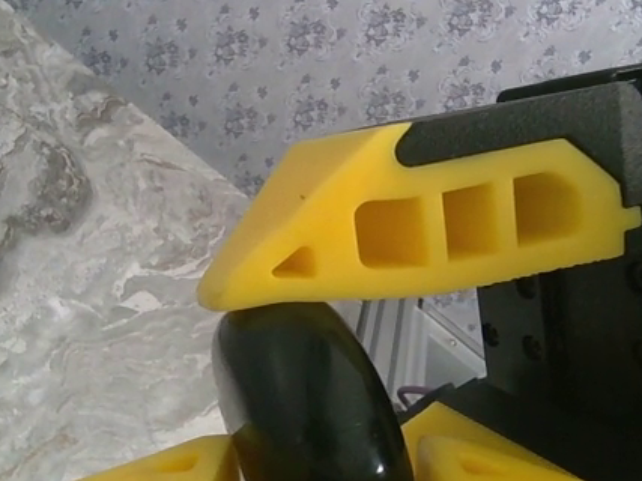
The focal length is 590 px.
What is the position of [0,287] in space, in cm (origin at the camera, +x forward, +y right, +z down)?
(40.7, -22.3, 3.3)

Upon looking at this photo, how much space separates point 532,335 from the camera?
0.141 metres

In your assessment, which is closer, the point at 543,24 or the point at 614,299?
the point at 614,299

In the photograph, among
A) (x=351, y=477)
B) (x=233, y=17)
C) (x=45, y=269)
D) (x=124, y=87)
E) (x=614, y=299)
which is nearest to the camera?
(x=351, y=477)

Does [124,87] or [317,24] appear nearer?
[317,24]

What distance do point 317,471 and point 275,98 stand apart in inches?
25.42

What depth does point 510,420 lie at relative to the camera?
5.24 inches

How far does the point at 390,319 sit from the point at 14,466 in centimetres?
45.0

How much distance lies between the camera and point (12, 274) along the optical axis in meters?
0.419

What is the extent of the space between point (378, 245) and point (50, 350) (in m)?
0.371

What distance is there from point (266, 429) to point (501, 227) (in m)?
0.045

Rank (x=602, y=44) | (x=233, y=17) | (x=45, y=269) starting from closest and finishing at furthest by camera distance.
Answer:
(x=45, y=269) → (x=602, y=44) → (x=233, y=17)

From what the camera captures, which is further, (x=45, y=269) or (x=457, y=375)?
(x=457, y=375)

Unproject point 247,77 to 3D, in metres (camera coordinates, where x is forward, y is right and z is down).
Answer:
(0.680, -0.085, -0.187)

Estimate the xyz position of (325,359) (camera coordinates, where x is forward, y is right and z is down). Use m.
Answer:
(0.079, 0.001, 0.016)

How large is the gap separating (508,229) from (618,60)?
605mm

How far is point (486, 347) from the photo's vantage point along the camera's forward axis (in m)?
0.161

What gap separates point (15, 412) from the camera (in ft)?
1.184

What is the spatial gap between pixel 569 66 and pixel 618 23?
5.9 cm

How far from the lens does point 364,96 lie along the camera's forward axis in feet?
2.183

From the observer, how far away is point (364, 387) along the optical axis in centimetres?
7.8

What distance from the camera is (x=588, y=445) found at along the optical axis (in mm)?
118

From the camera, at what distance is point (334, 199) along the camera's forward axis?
0.281 feet
